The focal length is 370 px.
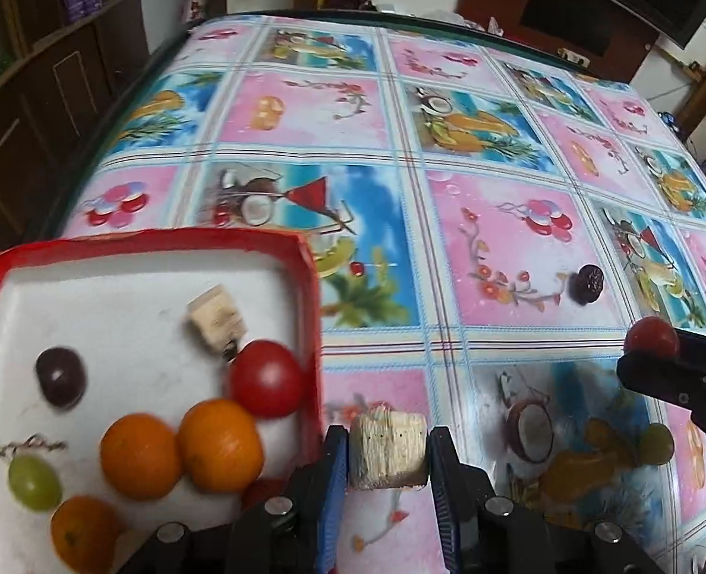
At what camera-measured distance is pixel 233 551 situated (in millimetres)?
56

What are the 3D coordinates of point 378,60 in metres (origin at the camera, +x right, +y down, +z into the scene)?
(0.021, -0.250, 0.345)

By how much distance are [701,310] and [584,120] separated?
0.859 ft

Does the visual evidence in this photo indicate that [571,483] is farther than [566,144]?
No

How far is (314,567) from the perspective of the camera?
5.8 cm

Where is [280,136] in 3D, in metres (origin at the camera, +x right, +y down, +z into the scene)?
(-0.054, -0.111, 0.248)

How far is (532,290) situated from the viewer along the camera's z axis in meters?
0.198

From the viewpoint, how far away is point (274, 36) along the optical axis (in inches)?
13.80

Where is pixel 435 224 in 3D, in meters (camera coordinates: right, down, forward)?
(0.049, -0.039, 0.215)

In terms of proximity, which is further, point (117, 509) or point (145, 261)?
point (145, 261)

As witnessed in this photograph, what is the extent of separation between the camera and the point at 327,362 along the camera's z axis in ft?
0.544

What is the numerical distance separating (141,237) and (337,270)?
0.337ft

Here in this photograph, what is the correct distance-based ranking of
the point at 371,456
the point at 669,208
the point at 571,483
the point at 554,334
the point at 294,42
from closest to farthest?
1. the point at 371,456
2. the point at 571,483
3. the point at 554,334
4. the point at 669,208
5. the point at 294,42

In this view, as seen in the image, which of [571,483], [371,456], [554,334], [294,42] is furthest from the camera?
[294,42]

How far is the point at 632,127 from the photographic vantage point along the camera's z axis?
1.200ft

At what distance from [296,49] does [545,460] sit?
427 mm

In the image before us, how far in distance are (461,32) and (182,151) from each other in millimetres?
460

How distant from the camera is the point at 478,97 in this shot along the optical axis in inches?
12.74

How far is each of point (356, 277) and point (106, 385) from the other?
13.8 centimetres

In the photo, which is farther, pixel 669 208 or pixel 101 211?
pixel 669 208

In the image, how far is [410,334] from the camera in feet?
0.576

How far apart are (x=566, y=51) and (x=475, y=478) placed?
186.7cm

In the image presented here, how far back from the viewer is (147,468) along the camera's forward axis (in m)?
0.104
